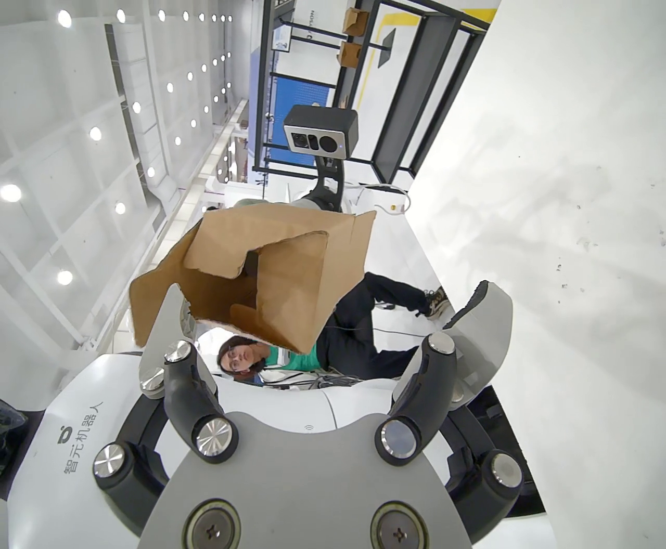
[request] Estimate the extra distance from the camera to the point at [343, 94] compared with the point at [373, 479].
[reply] Roughly 111.0cm
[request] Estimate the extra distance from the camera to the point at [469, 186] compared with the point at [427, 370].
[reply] Roughly 32.6cm
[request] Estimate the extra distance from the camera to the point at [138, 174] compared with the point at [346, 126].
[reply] Roughly 378.4cm
